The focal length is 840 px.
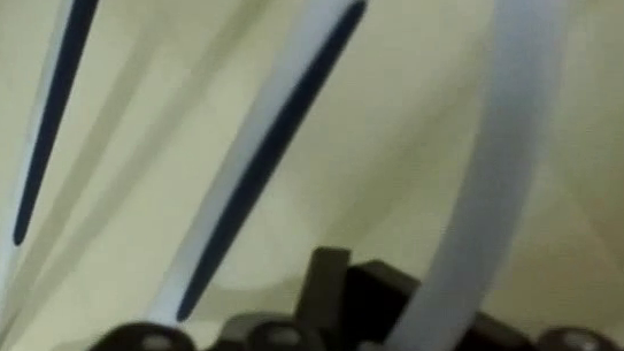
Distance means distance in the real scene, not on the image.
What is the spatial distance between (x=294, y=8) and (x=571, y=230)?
0.370 ft

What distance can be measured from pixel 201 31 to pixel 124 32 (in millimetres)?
40

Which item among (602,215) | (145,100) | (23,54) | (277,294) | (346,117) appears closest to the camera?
(277,294)

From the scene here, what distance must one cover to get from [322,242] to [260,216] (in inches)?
0.96

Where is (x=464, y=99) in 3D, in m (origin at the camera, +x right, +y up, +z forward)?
(0.042, 0.021, 0.245)

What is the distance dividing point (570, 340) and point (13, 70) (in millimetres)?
290

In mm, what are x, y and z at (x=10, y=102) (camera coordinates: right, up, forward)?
(-131, 32, 355)

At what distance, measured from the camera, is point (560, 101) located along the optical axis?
23.1 cm

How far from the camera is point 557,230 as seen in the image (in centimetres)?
22.5

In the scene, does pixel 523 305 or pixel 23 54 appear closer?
pixel 523 305

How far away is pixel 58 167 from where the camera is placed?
1.086 ft

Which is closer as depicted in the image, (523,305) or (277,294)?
(277,294)

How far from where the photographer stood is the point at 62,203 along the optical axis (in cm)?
32.6

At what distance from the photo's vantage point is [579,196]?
224 millimetres

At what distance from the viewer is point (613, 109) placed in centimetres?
22.4

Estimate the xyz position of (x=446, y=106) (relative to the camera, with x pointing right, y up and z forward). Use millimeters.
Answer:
(37, 19, 248)

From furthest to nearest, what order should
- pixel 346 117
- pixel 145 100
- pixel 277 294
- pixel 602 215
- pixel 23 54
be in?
pixel 23 54
pixel 145 100
pixel 346 117
pixel 602 215
pixel 277 294

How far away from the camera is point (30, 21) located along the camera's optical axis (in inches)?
13.98

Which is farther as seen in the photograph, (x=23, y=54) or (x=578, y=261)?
(x=23, y=54)

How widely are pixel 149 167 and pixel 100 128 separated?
0.03 meters

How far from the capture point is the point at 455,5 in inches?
9.87

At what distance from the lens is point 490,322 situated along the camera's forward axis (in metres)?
0.14

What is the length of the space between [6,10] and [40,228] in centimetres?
10.5
